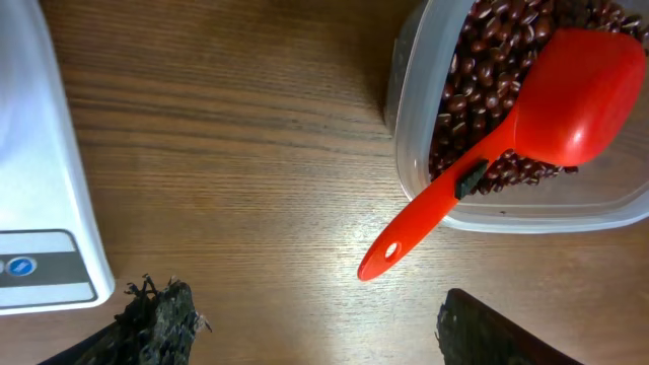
the point at [172, 120] distance to camera (centimeters)	17
the point at [76, 316] / the point at [285, 261] distance (centimeters)	14
the point at [285, 261] camera range (centimeters)	23
closer one (the point at [76, 316], the point at [54, 32])	point at [54, 32]
distance from camera to the point at [154, 150] (centimeters)	18
depth excess of the point at [364, 327] over the point at [183, 74] (centimeters)	11
